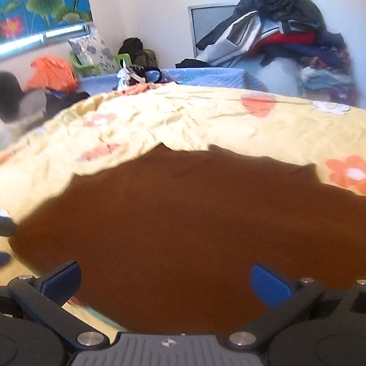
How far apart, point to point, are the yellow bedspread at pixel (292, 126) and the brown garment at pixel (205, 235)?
0.314 m
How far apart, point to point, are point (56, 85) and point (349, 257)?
1.535 m
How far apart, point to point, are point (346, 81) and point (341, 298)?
2.042 m
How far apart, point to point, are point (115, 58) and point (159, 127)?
2.365 m
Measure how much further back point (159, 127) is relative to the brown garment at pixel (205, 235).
0.258 m
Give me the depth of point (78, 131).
0.552 m
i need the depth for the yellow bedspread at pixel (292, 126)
0.444 m
